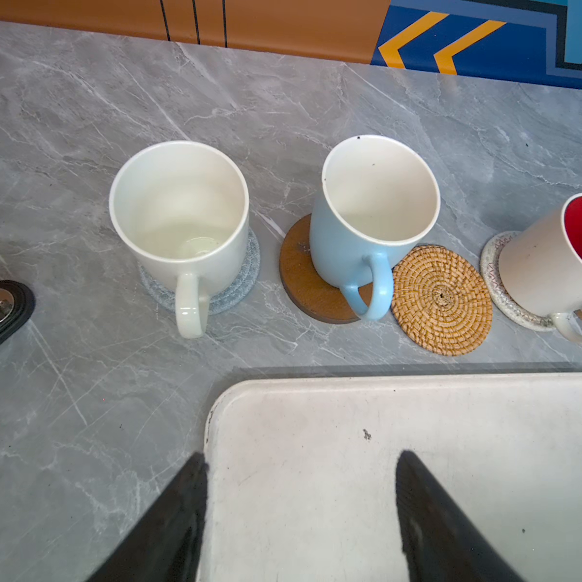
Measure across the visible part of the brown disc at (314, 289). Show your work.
Actual size ≈ 9.2 cm
Endpoints: (288, 231), (330, 323)
Size in the image = √((330 - 288)² + (323 - 231)²) = 101 px
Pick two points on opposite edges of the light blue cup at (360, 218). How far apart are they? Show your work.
Actual size ≈ 7.0 cm
Endpoints: (317, 195), (413, 247)
Size in the image = √((413 - 317)² + (247 - 195)²) = 109 px
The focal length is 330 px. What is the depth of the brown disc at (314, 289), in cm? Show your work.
Distance = focal length × actual size / size in the image = 330 × 9.2 / 101 = 30.1 cm
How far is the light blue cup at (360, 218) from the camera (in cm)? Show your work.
Distance = focal length × actual size / size in the image = 330 × 7.0 / 109 = 21.2 cm
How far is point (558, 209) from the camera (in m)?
0.282
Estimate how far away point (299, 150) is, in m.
0.370
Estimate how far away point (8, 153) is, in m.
0.315
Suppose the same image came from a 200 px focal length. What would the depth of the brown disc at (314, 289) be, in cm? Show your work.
Distance = focal length × actual size / size in the image = 200 × 9.2 / 101 = 18.2 cm
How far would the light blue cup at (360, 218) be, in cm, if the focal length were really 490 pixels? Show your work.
Distance = focal length × actual size / size in the image = 490 × 7.0 / 109 = 31.5 cm
